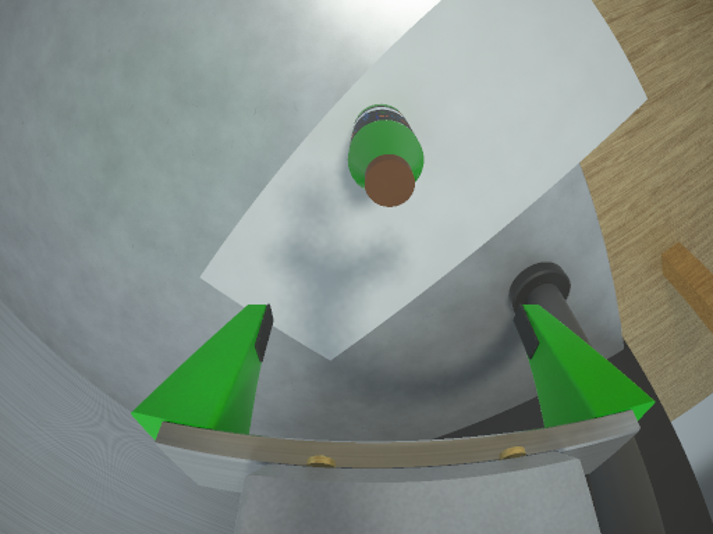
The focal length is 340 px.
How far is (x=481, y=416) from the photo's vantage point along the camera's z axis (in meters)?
0.624

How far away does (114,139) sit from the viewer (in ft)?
1.073

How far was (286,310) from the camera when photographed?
46.8cm

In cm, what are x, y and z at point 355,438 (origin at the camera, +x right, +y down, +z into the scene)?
(-0.2, 37.0, 67.9)

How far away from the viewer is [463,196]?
365mm

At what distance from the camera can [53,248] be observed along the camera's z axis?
0.420 metres

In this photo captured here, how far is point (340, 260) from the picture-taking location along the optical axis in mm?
418

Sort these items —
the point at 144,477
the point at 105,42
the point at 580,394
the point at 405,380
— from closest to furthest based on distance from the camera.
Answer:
the point at 580,394 → the point at 105,42 → the point at 405,380 → the point at 144,477

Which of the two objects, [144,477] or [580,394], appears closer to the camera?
[580,394]

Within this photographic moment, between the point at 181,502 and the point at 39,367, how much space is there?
1.607 feet

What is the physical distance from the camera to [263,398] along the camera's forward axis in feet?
1.970

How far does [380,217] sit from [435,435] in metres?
0.527

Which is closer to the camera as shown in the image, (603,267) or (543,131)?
(543,131)

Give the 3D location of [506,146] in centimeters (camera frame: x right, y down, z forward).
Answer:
(15.9, -12.8, 32.8)

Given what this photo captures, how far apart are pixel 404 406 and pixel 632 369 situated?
0.447 meters

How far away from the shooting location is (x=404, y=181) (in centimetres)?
19.7

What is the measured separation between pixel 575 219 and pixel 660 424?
0.398 m
